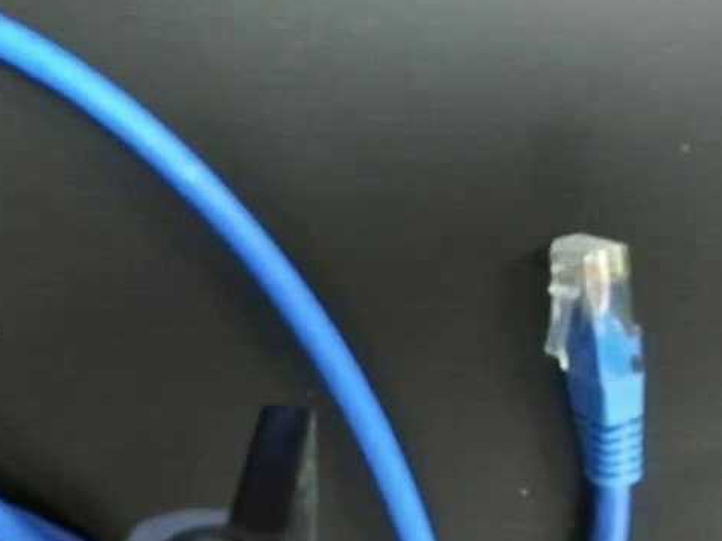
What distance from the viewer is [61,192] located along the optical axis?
0.181m

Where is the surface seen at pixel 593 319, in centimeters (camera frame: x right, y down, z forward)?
(3.6, 0.8, 17.2)

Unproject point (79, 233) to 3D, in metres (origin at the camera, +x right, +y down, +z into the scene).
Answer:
(-0.045, -0.006, 0.182)

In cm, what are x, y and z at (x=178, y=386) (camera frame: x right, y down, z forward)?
(-3.1, 2.0, 18.8)

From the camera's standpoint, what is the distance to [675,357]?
0.182 m

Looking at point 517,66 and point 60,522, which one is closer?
point 517,66

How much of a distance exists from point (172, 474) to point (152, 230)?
43 mm

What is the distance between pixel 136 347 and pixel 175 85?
0.044m

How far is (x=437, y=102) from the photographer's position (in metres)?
0.173

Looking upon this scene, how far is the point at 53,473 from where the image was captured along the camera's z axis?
19.4 cm

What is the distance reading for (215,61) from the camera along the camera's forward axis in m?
0.174

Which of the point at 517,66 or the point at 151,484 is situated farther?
the point at 151,484

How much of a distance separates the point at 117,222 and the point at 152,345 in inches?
0.84

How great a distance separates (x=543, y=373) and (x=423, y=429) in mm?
22

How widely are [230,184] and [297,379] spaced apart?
0.034 m

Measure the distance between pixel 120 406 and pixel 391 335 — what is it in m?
0.048

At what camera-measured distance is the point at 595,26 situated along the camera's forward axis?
0.169 meters

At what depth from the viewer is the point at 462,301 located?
0.594ft

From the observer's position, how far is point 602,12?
0.553 feet

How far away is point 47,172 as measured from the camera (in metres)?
0.180
